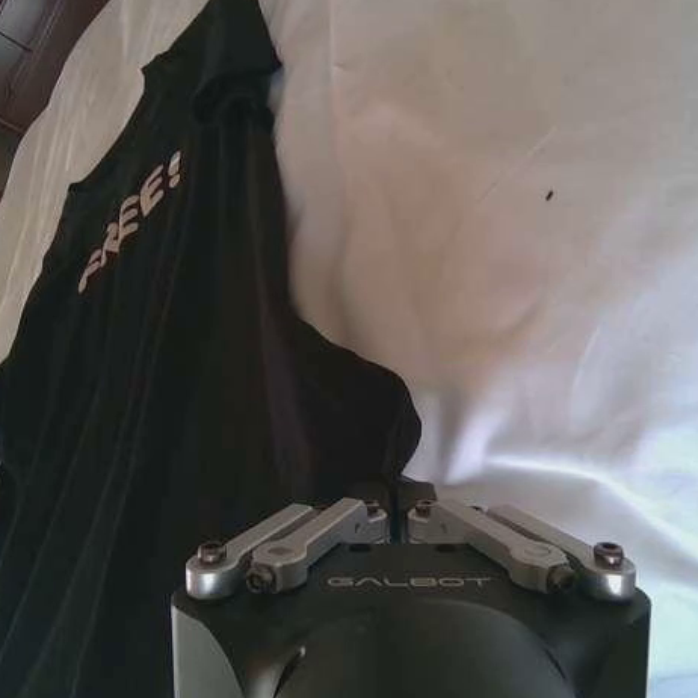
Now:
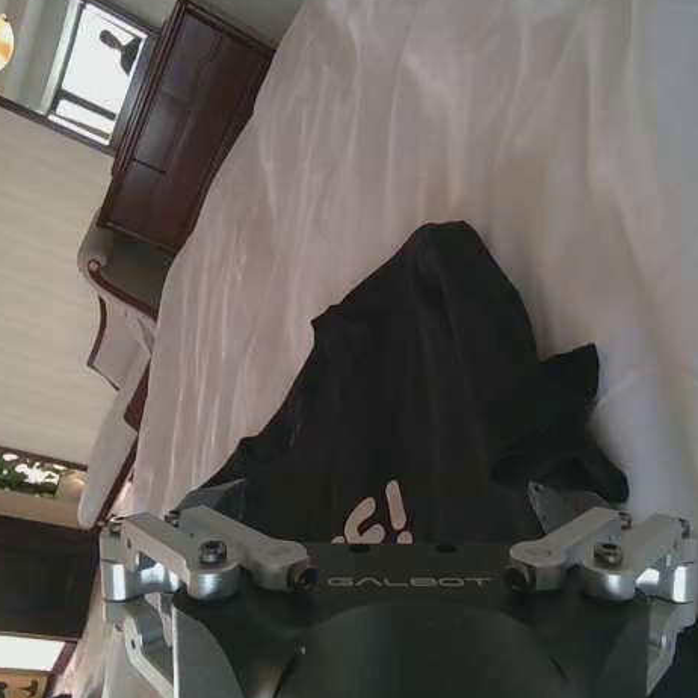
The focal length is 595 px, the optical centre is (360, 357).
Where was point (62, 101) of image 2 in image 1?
out of view
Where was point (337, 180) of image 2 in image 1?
[176, 12]
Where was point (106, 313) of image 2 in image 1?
out of view
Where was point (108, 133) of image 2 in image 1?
out of view
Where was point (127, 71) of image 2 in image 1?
out of view
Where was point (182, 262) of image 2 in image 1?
[37, 126]
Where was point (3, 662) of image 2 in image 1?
out of view
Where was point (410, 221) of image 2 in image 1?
hidden
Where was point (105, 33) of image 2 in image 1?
out of view
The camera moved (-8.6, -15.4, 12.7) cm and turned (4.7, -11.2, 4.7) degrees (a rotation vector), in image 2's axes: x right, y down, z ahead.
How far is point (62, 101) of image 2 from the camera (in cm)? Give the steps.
In image 1: out of view, so can't triangulate
Depth by eye ≈ 301.4 cm
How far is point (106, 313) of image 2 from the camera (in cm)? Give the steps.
In image 1: out of view, so can't triangulate
Depth by eye ≈ 364.0 cm
